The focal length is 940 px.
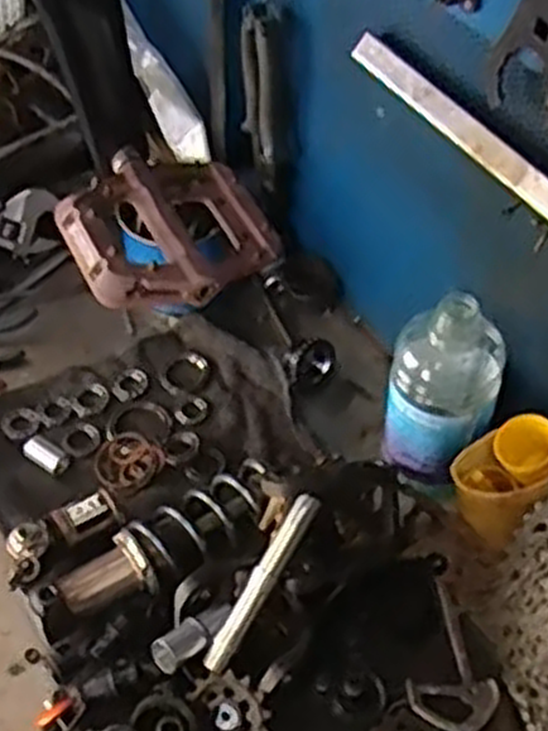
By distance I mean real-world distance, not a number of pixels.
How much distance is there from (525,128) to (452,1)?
8.2 centimetres

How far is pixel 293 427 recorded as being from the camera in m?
0.749

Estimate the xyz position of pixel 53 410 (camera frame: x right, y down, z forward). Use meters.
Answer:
(-0.180, 0.037, 0.757)

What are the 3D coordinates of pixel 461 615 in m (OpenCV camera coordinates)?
(0.128, 0.172, 0.649)

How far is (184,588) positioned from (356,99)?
14.52 inches

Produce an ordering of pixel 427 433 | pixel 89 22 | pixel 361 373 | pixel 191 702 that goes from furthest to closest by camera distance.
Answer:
pixel 361 373
pixel 427 433
pixel 191 702
pixel 89 22

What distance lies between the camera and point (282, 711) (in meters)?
0.586

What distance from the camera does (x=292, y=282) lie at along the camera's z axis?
32.75 inches

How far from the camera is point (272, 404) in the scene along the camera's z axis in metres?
0.775

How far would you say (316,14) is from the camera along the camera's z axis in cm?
69.1

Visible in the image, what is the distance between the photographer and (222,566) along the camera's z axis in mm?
629

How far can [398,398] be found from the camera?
2.164 feet

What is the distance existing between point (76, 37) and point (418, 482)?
0.389 metres

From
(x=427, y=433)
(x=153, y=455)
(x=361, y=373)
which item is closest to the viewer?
(x=427, y=433)

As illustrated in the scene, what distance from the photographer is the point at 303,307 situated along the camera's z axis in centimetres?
82.5

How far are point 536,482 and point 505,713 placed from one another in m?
0.150

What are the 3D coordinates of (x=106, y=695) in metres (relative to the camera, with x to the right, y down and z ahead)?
(-0.106, 0.210, 0.585)

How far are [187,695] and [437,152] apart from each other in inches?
15.62

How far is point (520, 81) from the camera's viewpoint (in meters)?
0.548

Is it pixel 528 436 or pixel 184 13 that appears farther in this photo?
pixel 184 13

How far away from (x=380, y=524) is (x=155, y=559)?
15.9 cm

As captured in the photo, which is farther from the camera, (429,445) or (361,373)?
(361,373)

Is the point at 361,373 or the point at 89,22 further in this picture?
the point at 361,373
